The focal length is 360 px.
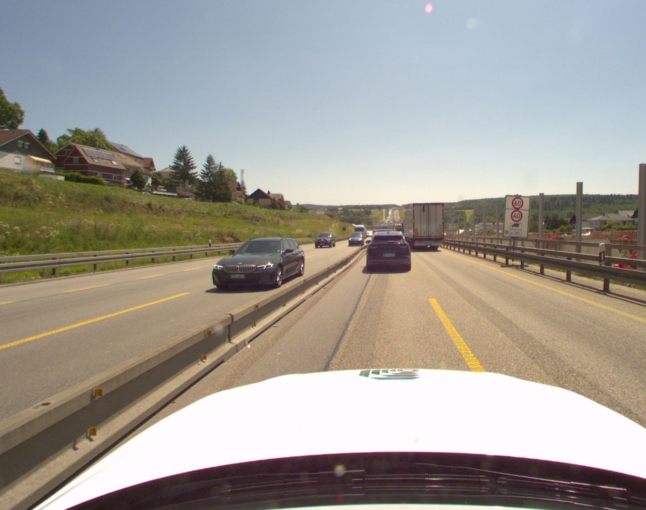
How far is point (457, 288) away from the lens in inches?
380

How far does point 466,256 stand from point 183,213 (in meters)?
69.5

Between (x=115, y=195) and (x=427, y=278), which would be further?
(x=115, y=195)

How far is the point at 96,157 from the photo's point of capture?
289ft

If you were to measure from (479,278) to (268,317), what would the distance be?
7.82 m

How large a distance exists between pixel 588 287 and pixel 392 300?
5670 mm

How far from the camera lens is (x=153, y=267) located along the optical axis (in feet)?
66.9

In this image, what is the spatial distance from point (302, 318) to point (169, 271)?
12.8 meters

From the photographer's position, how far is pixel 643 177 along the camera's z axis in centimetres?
1243

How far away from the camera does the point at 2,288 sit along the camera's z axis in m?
13.6

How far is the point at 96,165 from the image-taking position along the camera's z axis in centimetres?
8645

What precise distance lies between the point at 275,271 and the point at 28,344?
19.5ft

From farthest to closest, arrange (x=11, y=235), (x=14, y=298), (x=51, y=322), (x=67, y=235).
(x=67, y=235) → (x=11, y=235) → (x=14, y=298) → (x=51, y=322)

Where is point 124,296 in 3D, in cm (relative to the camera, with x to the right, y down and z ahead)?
(-503, 102, 1072)

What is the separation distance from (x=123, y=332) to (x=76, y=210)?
49.7 meters

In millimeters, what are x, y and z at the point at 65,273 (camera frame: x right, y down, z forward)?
(-10086, 657, 16788)

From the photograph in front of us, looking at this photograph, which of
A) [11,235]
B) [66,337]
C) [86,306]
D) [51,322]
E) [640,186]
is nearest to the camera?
[66,337]

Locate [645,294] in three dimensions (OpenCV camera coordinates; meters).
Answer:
(7.79, 0.97, 7.67)

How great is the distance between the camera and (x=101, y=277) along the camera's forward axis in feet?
53.0

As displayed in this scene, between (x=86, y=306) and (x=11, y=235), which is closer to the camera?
(x=86, y=306)

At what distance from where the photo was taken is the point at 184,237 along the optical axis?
34.8 m

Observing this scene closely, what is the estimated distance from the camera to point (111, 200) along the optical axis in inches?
2334
